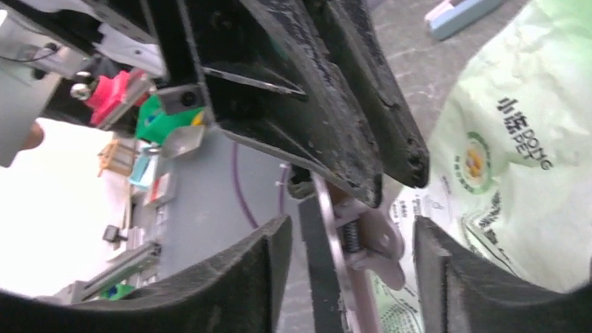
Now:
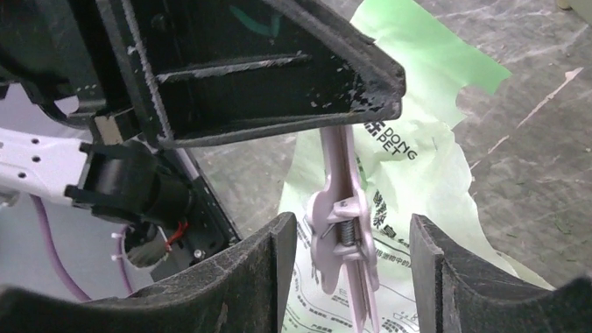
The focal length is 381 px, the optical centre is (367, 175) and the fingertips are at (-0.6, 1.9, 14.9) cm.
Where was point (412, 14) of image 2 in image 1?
out of view
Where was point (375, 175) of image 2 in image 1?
[501, 175]
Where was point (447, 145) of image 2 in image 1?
[590, 164]
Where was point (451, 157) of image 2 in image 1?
[588, 179]
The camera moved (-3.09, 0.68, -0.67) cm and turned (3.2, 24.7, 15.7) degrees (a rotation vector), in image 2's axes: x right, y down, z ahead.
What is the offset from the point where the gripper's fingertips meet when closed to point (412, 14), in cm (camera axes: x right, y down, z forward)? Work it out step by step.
Same point in image 1: out of view, so can't triangulate
Estimated depth ≈ 28.2 cm
Right of the camera = (x - centre x) · depth / focal length = (412 - 367) · 28.2 / 381 = 3.3 cm
Down from the camera = (y - centre y) · depth / focal length = (14 - 175) · 28.2 / 381 = -11.9 cm
Offset = (right, down, depth) - fingertips = (3.3, -11.9, 28.2) - (-0.6, 1.9, 14.9) = (3.9, -13.8, 13.3) cm
Would the fingertips close on that exact spot? no
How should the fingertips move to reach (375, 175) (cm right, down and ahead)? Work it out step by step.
Same point in image 1: (501, 175)
Lens distortion: small
Without the rotation = (501, 175) rotated by (-3.2, -24.7, -15.7) degrees = (332, 183)
Shift in x = 332 - 375 = -43 px
Pixels from centre = 332 - 367 = -35 px
Depth = (focal length · move right - pixels from centre · move ahead) / shift = (381 · (-3.09) - (-35) · (-0.67)) / (-43) = (-1177.29 - 23.45) / (-43) = -1200.74 / (-43) = 27.9 cm
Right of the camera = (x - centre x) · depth / focal length = (375 - 367) · 27.9 / 381 = 0.6 cm
Down from the camera = (y - centre y) · depth / focal length = (175 - 175) · 27.9 / 381 = 0.0 cm
Offset = (right, down, depth) - fingertips = (0.6, 0.0, 27.9) - (-0.6, 1.9, 14.9) = (1.2, -1.9, 13.0) cm
Would the fingertips close on that exact spot? no
